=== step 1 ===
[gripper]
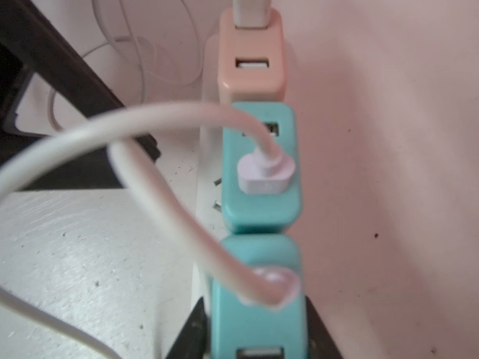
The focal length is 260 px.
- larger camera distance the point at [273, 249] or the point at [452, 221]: point at [452, 221]
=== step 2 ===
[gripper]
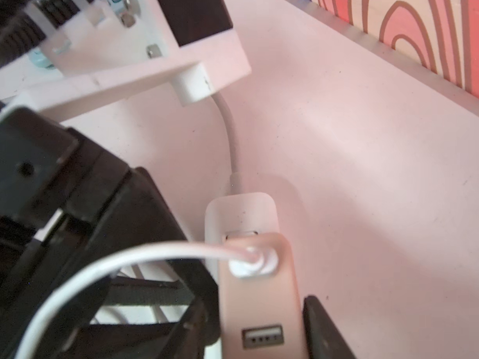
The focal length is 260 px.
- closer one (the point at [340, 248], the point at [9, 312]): point at [9, 312]
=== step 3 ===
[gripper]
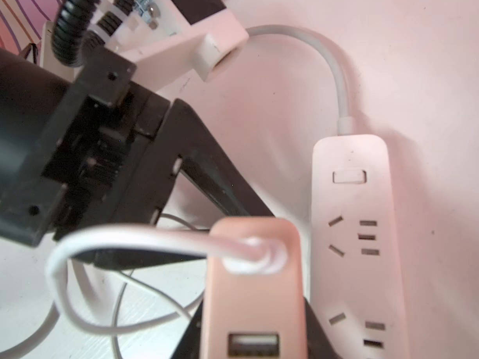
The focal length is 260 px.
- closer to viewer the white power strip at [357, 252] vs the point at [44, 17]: white power strip at [357, 252]
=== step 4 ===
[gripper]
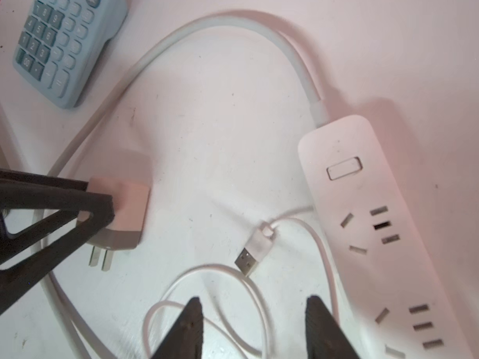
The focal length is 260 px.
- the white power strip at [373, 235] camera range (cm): 12.2
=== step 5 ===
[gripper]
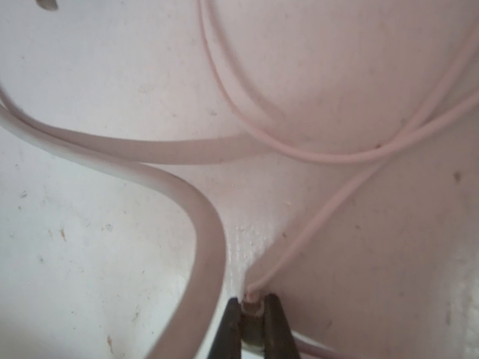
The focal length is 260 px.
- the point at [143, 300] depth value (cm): 13.3
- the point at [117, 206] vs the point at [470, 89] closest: point at [470, 89]
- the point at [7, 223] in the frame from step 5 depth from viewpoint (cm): 17.6
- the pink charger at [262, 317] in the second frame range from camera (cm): 8.1
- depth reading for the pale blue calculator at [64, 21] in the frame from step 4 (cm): 24.8
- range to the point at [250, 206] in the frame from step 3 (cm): 13.6
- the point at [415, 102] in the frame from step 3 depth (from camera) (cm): 16.4
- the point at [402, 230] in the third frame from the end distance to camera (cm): 14.1
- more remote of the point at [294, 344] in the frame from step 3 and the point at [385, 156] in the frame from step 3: point at [385, 156] in the frame from step 3
